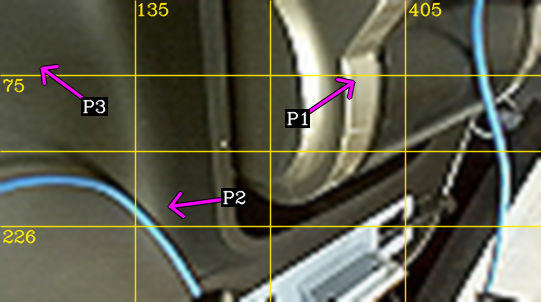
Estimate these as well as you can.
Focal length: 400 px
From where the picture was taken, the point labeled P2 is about 210 millimetres away.
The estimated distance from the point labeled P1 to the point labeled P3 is 123 millimetres.
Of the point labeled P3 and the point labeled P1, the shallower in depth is the point labeled P1.
